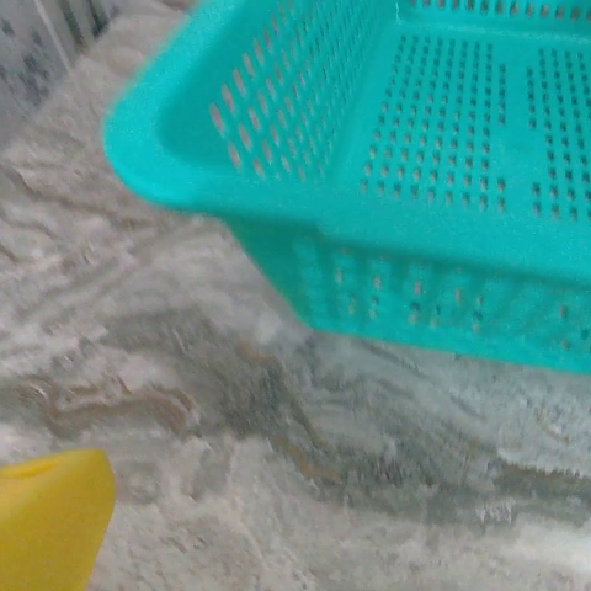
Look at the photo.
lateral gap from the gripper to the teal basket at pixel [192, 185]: 3.5 cm to the left
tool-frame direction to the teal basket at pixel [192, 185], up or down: up
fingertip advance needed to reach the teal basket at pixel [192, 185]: 3.5 cm
